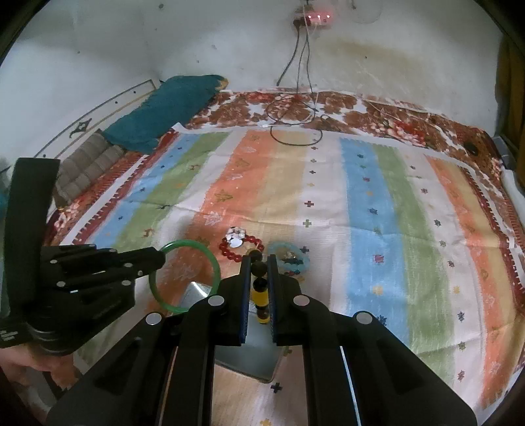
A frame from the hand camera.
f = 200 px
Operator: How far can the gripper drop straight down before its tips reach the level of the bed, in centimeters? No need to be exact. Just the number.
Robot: 17
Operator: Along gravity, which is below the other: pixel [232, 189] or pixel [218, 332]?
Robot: pixel [232, 189]
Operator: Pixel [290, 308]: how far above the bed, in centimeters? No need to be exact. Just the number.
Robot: 21
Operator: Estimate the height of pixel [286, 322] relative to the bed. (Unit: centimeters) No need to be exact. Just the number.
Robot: 21
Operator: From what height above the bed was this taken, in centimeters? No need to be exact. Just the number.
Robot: 29
